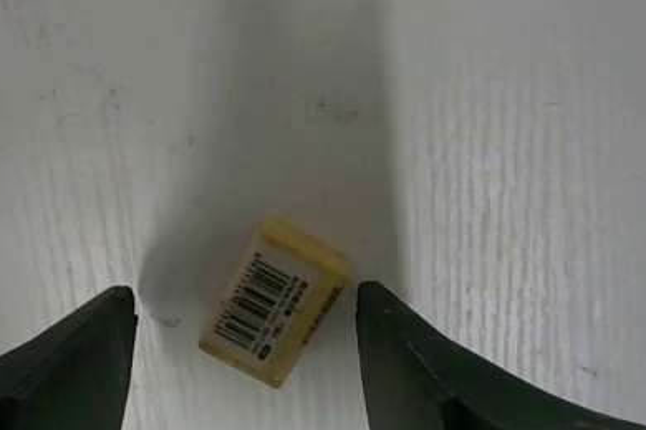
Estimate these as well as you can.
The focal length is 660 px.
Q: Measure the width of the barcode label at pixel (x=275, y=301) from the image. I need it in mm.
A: Probably around 14 mm.
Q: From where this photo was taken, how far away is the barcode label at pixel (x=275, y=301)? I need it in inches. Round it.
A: 6 in from the camera.
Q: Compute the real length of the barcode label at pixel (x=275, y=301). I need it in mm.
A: About 22 mm, I think.
